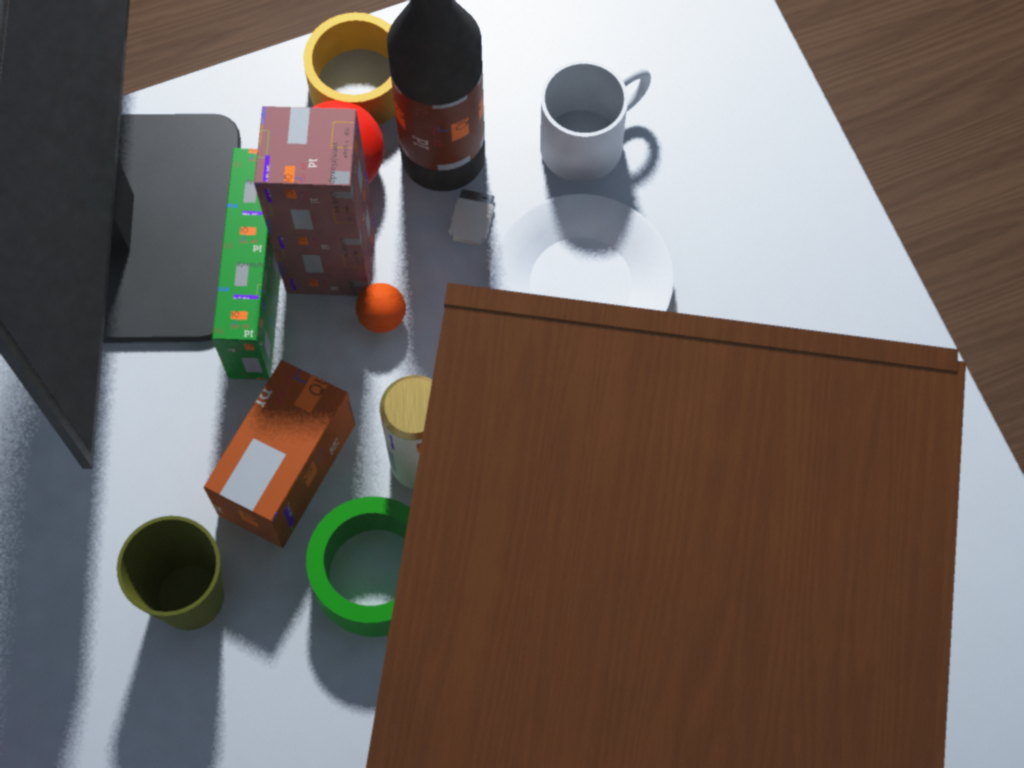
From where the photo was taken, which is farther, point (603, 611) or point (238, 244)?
point (238, 244)

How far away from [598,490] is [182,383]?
87.7cm

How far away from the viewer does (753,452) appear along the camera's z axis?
0.693 metres

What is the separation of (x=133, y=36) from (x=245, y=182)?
3.927 ft

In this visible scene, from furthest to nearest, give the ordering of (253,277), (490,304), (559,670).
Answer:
(253,277) > (490,304) > (559,670)

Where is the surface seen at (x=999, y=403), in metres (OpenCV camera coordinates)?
(0.652, 0.026, 2.368)

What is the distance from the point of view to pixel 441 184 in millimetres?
1558

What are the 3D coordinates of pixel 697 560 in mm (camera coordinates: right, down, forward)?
(71, 67, 677)

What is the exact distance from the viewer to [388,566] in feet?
4.745

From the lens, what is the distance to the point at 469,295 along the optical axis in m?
0.717

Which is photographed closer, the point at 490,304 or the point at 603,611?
the point at 603,611

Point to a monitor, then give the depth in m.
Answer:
[91,195], 1.355 m

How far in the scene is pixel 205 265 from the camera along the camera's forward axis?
5.032 ft

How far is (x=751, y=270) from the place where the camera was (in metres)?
1.542

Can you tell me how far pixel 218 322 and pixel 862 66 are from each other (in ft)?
4.626

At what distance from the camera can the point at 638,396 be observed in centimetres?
70.1

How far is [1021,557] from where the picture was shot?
144.8cm

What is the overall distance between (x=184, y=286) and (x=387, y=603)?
346 millimetres
